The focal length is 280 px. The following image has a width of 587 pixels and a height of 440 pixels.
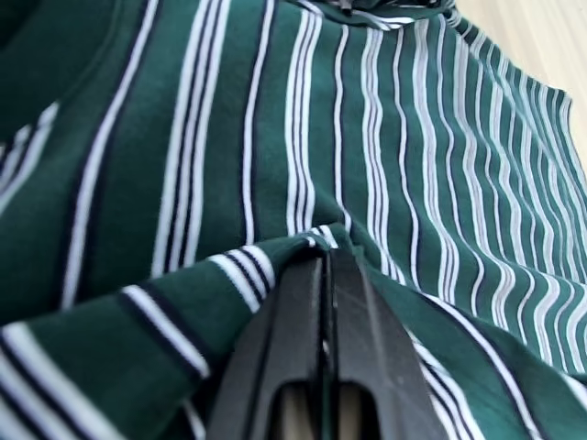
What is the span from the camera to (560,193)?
24.5 centimetres

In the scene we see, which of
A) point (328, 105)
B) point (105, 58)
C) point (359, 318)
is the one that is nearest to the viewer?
point (359, 318)

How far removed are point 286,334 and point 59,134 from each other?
0.084 m

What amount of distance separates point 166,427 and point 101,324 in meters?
0.027

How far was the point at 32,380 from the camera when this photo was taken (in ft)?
0.173

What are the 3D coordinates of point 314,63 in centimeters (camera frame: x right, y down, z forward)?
(0.7, -7.8, 12.7)

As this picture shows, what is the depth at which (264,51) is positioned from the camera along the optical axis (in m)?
0.113

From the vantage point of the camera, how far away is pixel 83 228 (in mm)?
74

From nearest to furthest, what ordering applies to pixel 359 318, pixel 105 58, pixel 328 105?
pixel 359 318, pixel 105 58, pixel 328 105

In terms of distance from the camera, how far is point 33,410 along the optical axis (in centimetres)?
5.8

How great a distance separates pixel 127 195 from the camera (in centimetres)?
8.1

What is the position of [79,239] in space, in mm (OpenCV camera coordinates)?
(-58, 1, 73)

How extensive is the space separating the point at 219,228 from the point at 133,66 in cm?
5.8

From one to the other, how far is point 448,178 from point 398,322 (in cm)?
12.4

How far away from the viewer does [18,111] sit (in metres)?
0.075

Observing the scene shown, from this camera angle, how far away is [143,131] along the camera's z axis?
85mm

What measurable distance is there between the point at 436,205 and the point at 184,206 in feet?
0.404

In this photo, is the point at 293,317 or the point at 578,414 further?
the point at 578,414

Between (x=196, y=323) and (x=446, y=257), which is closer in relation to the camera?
(x=196, y=323)

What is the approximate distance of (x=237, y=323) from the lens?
0.073 meters

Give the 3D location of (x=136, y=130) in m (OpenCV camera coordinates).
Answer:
(-0.049, -0.032, 0.084)

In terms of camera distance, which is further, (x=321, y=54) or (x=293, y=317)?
(x=321, y=54)

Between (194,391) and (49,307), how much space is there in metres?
0.040
